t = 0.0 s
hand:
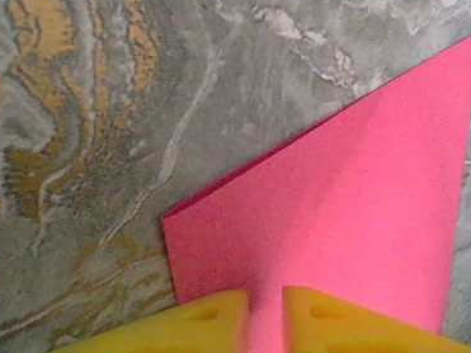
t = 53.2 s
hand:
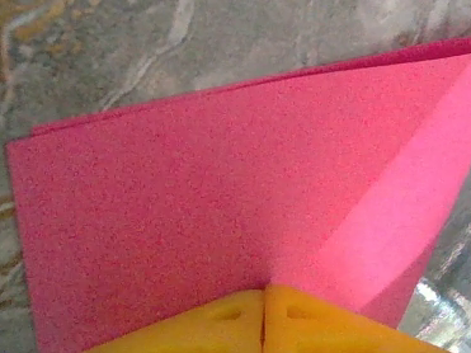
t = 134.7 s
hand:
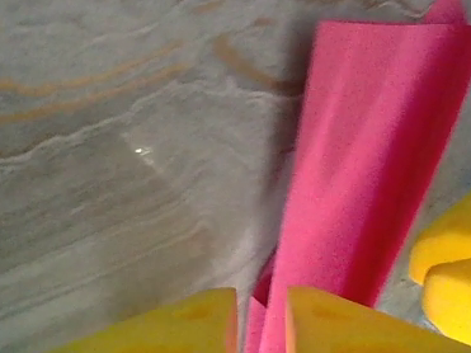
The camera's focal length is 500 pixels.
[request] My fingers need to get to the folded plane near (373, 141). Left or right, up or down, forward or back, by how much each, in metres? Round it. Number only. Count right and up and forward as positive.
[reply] [0.03, 0.02, 0.04]
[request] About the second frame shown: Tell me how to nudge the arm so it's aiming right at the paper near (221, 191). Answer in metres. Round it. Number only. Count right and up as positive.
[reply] [-0.01, 0.03]
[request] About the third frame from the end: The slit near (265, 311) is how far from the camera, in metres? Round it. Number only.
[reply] 0.10
